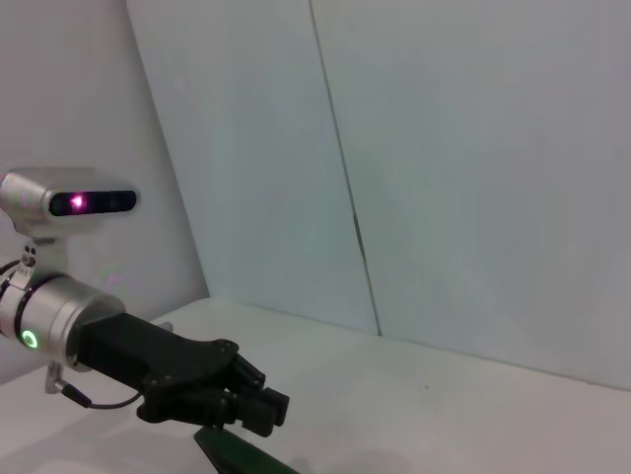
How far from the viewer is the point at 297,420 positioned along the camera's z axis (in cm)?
57.8

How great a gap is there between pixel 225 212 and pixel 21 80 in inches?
13.23

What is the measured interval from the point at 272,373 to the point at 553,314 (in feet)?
1.035

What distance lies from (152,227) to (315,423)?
1.758 ft

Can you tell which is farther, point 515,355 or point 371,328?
point 371,328

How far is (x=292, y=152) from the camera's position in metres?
0.740

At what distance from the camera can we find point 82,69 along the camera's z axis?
90.0 centimetres

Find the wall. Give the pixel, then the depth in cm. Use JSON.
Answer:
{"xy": [444, 178], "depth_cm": 57.8}

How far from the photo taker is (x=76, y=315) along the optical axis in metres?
0.433

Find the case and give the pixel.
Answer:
(232, 455)

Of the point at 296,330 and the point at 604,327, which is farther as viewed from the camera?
the point at 296,330

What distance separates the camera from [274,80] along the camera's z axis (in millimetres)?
720

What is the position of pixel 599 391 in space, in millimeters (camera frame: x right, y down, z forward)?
(244, 134, 529)

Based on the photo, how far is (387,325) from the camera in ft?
2.339

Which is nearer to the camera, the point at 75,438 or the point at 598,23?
the point at 598,23

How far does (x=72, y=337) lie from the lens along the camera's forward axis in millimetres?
431

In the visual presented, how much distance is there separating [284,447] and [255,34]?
1.544 feet

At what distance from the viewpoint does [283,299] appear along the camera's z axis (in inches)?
34.13

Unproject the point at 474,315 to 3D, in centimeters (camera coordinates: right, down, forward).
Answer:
(15.5, 7.8, 60.9)
